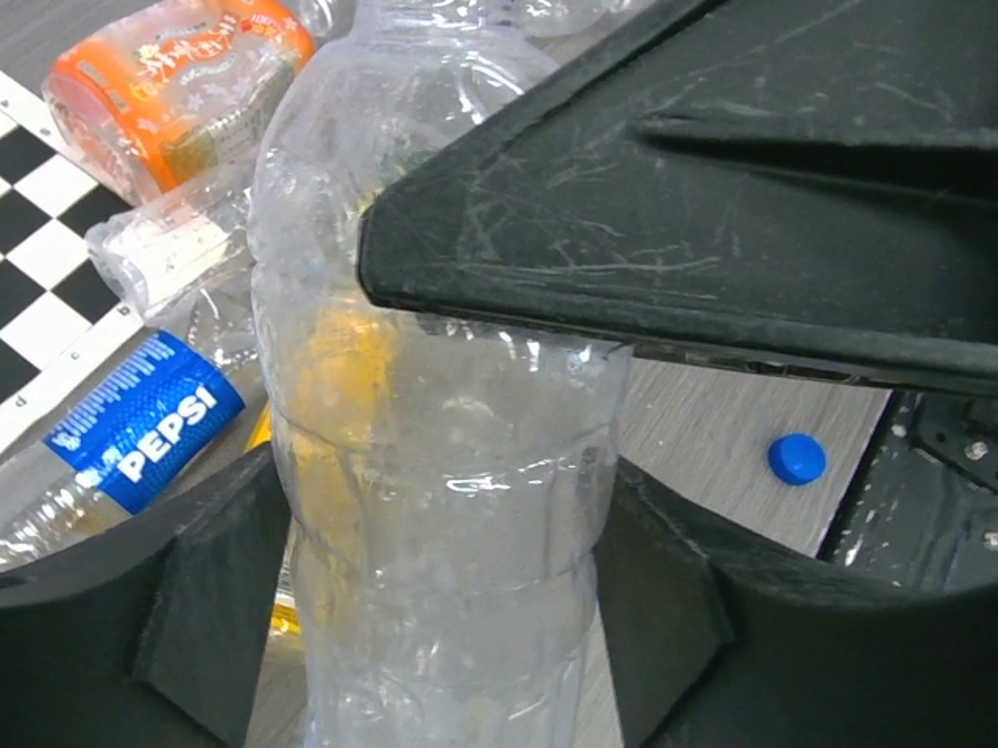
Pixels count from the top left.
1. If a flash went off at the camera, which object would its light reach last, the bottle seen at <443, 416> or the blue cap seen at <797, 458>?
the blue cap
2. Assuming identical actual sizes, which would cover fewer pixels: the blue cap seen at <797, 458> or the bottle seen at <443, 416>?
the blue cap
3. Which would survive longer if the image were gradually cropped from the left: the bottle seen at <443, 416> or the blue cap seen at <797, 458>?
the blue cap
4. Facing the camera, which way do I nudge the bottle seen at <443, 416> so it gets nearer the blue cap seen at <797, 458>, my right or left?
left
